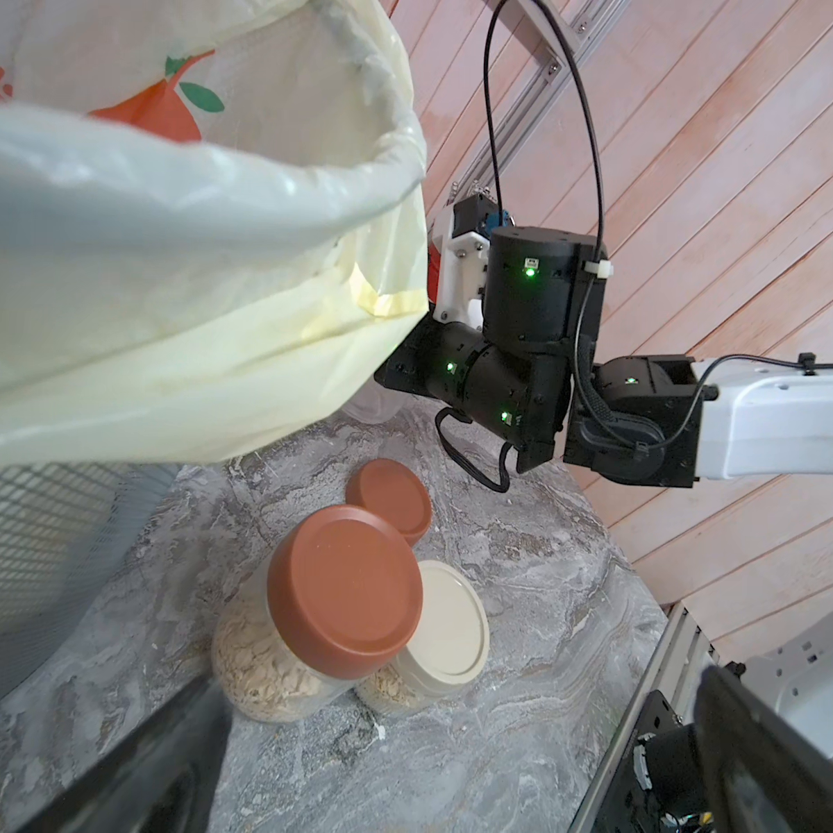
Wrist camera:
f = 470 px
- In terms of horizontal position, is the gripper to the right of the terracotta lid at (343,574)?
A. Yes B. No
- A
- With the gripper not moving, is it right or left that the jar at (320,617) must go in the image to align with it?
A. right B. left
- A
